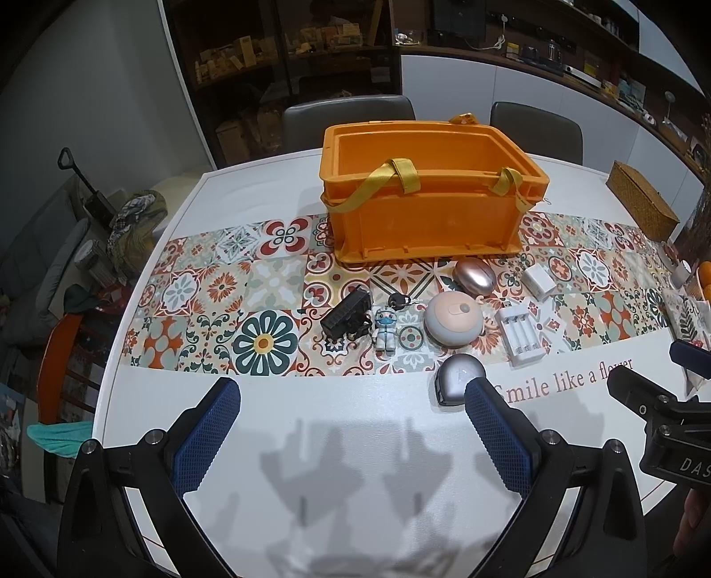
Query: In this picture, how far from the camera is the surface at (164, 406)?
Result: The range from the camera to the surface at (164, 406) is 29.1 centimetres.
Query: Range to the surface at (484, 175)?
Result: The surface at (484, 175) is at a depth of 26.0 centimetres.
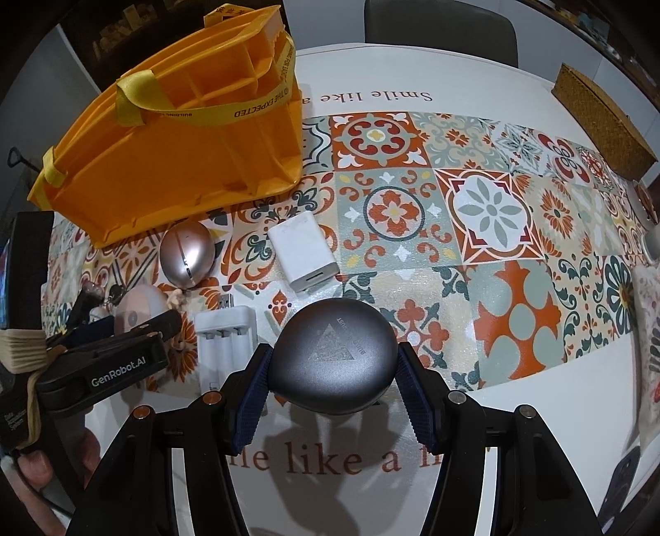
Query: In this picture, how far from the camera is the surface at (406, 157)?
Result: The range from the camera to the surface at (406, 157) is 21.6 centimetres.
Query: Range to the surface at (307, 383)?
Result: The surface at (307, 383) is at a depth of 9.5 centimetres.
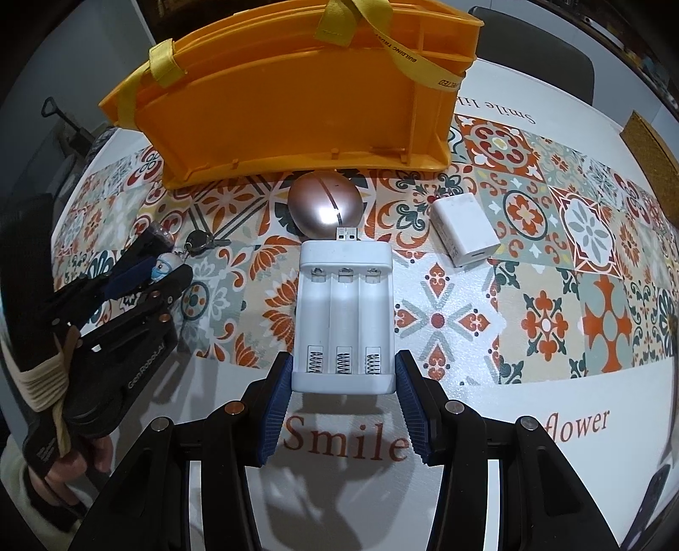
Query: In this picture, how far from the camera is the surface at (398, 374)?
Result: The range from the camera to the surface at (398, 374) is 10.9 centimetres.
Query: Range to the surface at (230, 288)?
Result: The surface at (230, 288) is at a depth of 18.6 centimetres.
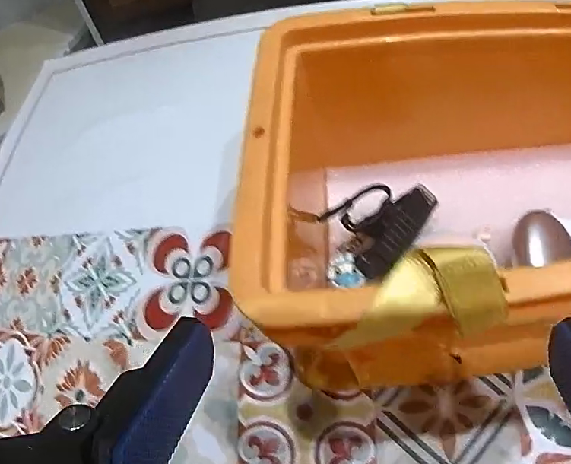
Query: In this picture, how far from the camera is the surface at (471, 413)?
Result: The range from the camera to the surface at (471, 413) is 26.6 centimetres.
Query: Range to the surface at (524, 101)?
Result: The surface at (524, 101) is at a depth of 29.4 centimetres.
